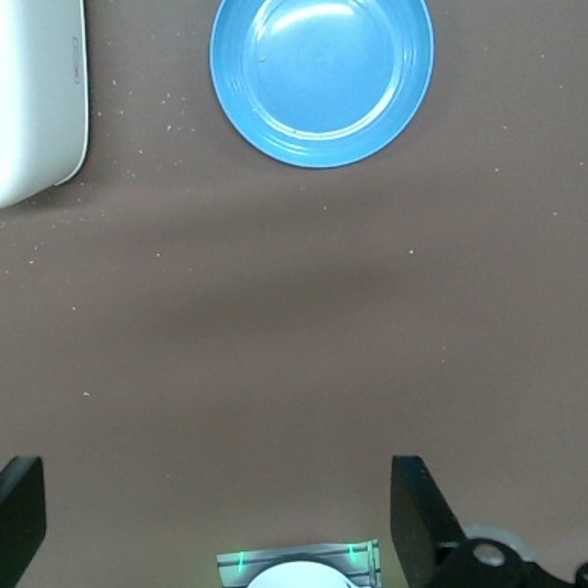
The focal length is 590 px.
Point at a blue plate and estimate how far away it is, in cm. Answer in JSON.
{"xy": [321, 50], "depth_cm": 53.6}
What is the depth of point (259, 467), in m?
0.671
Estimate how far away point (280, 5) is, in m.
0.523
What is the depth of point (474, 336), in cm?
62.5
